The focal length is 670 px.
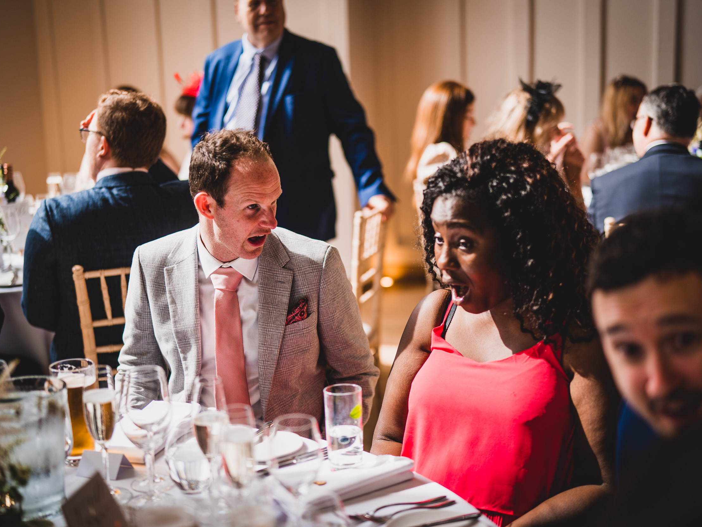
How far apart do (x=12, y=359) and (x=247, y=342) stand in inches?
51.4

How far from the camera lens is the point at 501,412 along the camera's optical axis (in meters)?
1.42

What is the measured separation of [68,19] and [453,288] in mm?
6534

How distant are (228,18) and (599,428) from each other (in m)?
5.69

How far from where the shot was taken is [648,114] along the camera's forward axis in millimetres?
3313

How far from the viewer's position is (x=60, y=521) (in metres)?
1.07

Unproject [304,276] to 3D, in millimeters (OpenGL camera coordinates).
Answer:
(-131, -35, -1874)

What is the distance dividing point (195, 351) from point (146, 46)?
548cm

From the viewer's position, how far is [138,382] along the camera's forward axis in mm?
1157

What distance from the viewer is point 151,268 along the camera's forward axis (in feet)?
6.21

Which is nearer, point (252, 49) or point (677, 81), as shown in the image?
point (252, 49)

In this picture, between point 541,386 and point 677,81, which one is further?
point 677,81

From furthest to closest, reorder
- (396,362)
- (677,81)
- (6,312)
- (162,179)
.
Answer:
(677,81) → (162,179) → (6,312) → (396,362)

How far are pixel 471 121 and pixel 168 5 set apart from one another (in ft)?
11.3

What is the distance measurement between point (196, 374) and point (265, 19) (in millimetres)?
2247

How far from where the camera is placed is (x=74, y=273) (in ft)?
7.45

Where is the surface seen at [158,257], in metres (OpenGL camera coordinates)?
(-0.55, 0.02, -1.91)

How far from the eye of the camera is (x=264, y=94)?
3.59 m

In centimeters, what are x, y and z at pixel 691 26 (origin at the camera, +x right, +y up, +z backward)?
(284, 197, -557)

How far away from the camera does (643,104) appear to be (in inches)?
133

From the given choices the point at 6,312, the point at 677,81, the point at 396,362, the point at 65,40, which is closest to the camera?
the point at 396,362

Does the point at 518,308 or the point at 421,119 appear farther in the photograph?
the point at 421,119

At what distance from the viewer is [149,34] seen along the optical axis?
255 inches
